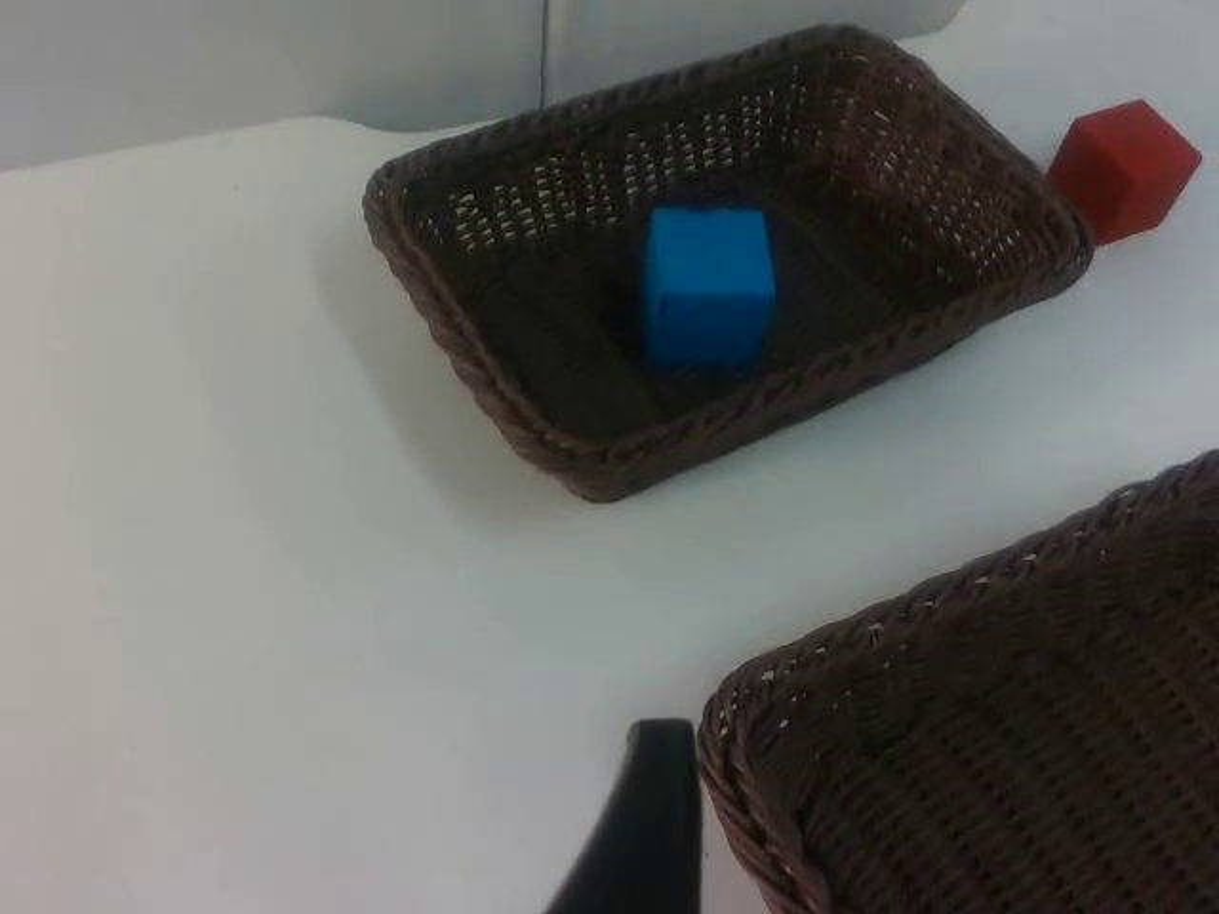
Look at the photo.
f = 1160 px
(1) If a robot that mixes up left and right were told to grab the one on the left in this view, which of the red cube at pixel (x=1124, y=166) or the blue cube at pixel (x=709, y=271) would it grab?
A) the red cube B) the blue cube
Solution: A
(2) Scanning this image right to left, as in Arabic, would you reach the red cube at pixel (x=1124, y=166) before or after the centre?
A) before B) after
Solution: A
